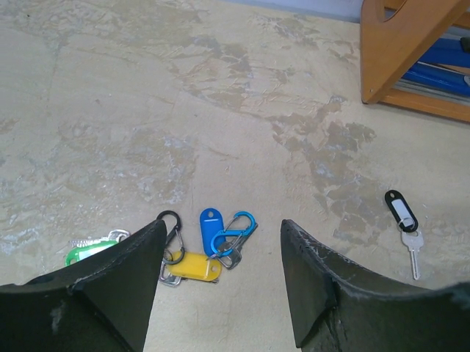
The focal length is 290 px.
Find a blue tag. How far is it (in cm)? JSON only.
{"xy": [211, 220], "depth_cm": 27.5}
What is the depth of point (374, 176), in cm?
32.0
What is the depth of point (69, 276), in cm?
7.5
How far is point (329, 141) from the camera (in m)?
0.329
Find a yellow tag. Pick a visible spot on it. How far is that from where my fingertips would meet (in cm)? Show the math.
Where the fingertips would meet: pixel (222, 226), depth: about 14.8 cm
Yellow tag: pixel (194, 267), depth: about 25.7 cm
Forward = object depth - fingertip depth = 25.7 - 14.8 = 10.9 cm
Right of the fingertips: about -3.1 cm
Down from the fingertips: about 5.5 cm
Total distance = sqrt(forward^2 + right^2 + down^2) = sqrt(10.9^2 + (-3.1)^2 + 5.5^2) = 12.6 cm
